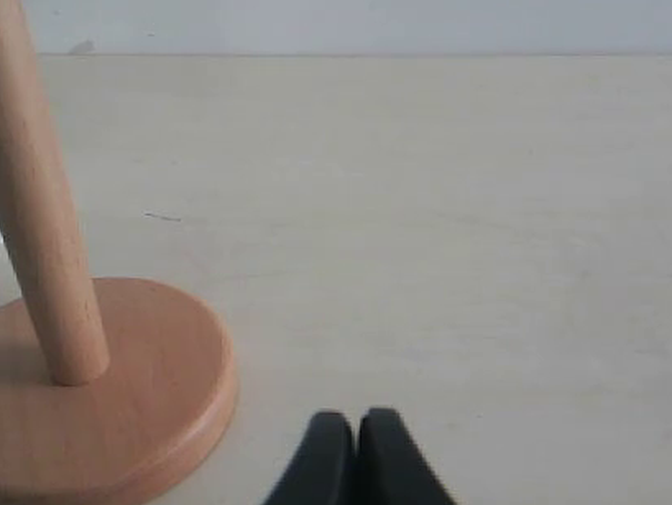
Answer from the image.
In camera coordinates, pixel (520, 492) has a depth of 31.3 centimeters.
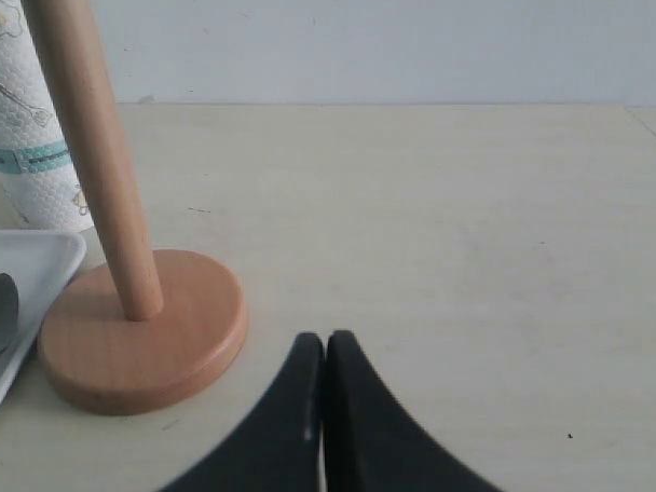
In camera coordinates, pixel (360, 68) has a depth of 62.6 centimeters.
